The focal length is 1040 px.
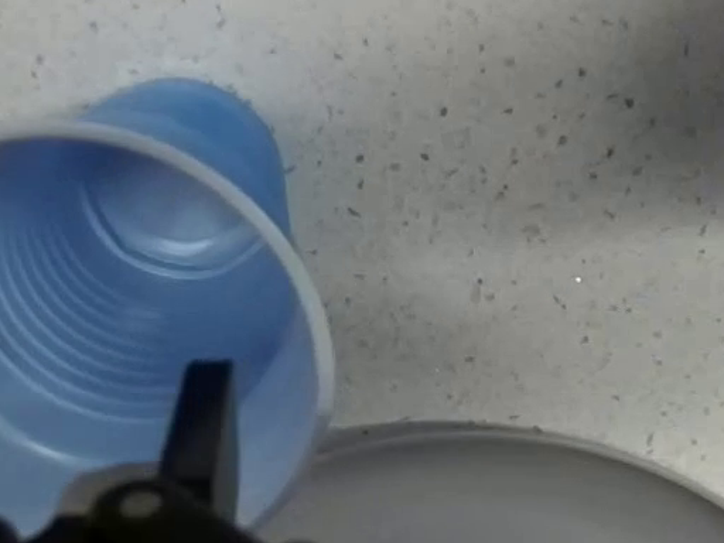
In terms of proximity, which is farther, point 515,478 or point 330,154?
point 515,478

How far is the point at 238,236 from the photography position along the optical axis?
0.906ft

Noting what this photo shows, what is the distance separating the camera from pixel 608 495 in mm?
326

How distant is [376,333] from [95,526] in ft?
0.669

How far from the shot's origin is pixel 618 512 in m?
0.328

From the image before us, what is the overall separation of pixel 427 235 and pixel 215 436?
17.6cm

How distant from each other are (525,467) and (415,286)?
0.069 metres

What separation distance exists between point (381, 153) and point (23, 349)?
0.375ft

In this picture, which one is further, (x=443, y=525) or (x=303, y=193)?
(x=443, y=525)

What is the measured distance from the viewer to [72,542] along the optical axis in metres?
0.114

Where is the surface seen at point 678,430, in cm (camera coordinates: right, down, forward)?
(9.7, 4.9, 32.3)

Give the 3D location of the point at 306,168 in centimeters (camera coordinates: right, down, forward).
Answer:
(-1.6, -2.9, 29.4)

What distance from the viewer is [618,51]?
0.926ft

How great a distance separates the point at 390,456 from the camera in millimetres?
323

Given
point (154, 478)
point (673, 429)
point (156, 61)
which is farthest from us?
point (673, 429)

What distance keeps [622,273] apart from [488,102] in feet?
0.213

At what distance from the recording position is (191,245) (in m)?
0.276

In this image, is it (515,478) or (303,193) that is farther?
(515,478)

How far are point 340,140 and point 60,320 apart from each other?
0.094 meters

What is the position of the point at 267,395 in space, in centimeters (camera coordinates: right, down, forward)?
(-2.0, 2.6, 21.9)

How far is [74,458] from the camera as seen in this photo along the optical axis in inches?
8.76

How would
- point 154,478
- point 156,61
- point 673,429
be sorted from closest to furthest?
point 154,478 < point 156,61 < point 673,429

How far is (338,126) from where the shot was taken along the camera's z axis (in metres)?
0.289
